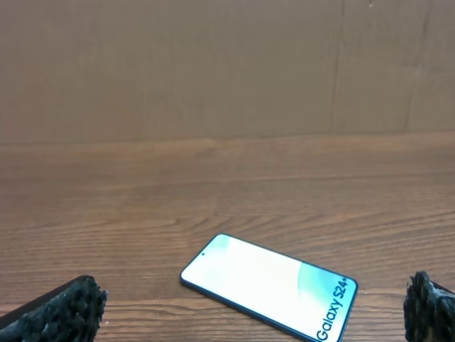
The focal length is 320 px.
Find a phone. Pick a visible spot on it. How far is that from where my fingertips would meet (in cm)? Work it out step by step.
Where the fingertips would meet: at (255, 293), depth ≈ 9.5 cm
Phone: at (291, 293), depth ≈ 28.2 cm
Ahead = object depth - fingertip depth = 28.2 - 9.5 = 18.7 cm
Right of the fingertips ≈ 3.0 cm
Down from the fingertips ≈ 6.6 cm
Total distance = sqrt(ahead^2 + right^2 + down^2) = sqrt(18.7^2 + 3.0^2 + 6.6^2) = 20.1 cm
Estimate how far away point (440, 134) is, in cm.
60.2
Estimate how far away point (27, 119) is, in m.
0.586
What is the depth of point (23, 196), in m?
0.455
